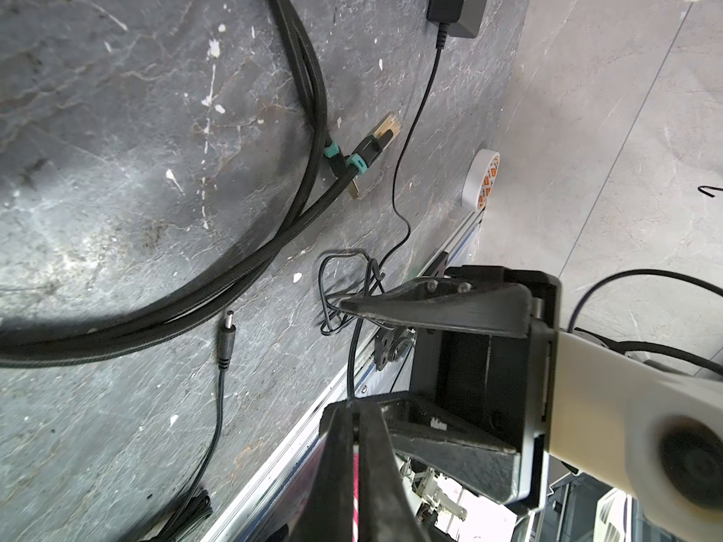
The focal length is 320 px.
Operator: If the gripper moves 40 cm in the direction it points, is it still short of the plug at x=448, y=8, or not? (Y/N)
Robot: N
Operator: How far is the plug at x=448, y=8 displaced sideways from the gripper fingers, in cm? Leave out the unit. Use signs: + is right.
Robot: +6.8
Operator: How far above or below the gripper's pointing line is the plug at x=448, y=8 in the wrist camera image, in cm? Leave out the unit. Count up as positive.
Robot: +12.7
